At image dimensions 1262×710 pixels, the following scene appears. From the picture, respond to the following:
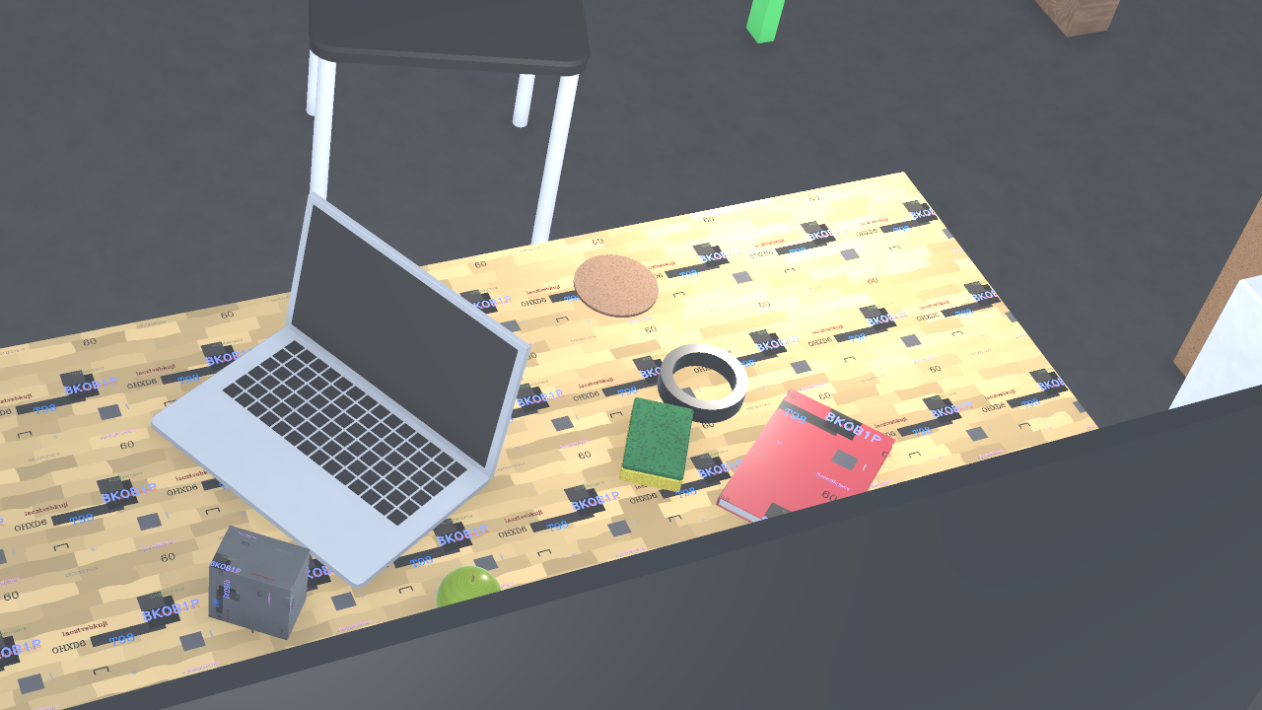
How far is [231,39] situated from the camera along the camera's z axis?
3.667 meters

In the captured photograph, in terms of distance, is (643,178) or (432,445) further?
(643,178)

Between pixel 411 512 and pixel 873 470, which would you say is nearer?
pixel 411 512

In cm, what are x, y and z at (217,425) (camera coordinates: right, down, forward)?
(-44.8, 7.6, 211.3)

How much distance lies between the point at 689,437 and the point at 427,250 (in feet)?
4.176

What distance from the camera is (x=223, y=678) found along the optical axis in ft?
4.300

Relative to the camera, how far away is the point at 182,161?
11.217ft

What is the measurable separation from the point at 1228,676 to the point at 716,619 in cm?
84.8

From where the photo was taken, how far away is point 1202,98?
406.0 centimetres

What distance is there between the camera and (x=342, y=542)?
203.3cm

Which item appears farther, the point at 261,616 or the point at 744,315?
the point at 744,315

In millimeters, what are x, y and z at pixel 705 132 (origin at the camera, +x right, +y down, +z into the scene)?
(142, -423, 3712)

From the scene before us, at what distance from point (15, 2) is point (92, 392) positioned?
1.754 meters

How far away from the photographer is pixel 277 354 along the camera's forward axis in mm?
2196

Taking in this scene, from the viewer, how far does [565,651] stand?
1461 millimetres

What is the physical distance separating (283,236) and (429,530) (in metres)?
1.376

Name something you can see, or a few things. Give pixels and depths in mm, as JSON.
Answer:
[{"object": "laptop", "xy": [357, 403], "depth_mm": 2167}, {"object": "box", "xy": [258, 582], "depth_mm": 1896}]

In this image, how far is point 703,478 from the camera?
2192 millimetres
